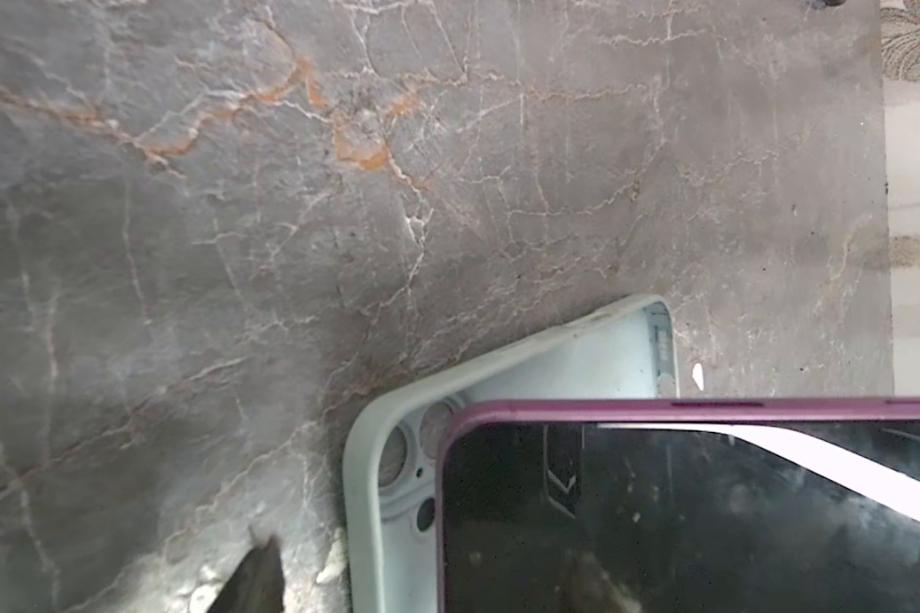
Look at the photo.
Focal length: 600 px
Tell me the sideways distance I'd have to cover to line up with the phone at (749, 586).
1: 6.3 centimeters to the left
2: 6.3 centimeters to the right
2
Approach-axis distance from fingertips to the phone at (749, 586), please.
1.1 centimeters.
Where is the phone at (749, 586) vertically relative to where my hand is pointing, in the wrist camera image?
1.9 centimeters down.
